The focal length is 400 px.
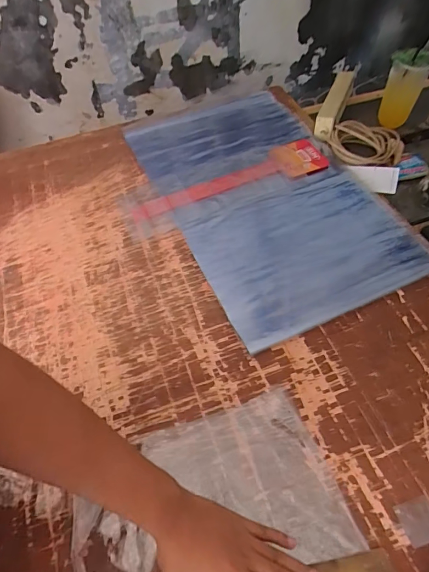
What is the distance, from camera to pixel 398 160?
0.874 m

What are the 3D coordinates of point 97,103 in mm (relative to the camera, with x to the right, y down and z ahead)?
(-385, -600, 1311)

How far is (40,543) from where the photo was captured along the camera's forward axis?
475 mm

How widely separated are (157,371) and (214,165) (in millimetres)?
488

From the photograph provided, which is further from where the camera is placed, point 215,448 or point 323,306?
point 323,306

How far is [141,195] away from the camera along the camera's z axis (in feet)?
2.706

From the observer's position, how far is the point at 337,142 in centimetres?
90.4

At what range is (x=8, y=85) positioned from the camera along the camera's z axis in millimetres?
1172

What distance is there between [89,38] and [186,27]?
1.021 feet

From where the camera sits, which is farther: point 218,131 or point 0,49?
point 0,49

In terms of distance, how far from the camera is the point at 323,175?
829 millimetres

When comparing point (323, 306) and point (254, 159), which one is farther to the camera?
point (254, 159)

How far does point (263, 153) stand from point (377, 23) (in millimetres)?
1024

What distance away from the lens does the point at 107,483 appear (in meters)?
0.388

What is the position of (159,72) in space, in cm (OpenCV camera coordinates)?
(-17.9, -70.2, 131.0)

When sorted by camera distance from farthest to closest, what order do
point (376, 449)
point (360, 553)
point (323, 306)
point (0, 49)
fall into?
point (0, 49) > point (323, 306) > point (376, 449) > point (360, 553)

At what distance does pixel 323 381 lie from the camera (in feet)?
1.916

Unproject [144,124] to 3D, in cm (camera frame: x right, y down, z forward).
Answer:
(-16.8, -38.9, 95.9)

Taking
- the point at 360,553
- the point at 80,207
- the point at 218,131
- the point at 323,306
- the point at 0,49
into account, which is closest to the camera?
the point at 360,553

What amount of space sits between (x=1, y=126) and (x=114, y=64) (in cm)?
40.0

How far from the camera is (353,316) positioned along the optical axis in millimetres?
643

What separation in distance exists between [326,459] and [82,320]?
1.397 feet

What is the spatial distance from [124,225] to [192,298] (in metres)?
0.219
